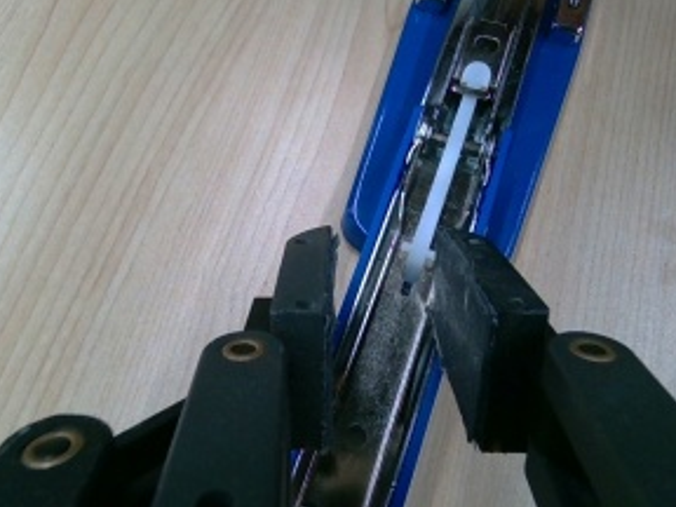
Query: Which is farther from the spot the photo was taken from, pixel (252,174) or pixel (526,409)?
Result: pixel (252,174)
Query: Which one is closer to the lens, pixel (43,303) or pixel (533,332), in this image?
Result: pixel (533,332)
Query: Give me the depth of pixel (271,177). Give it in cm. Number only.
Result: 16.2
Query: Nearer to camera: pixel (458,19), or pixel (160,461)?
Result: pixel (160,461)
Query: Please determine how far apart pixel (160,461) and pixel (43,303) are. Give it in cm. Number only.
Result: 10.5
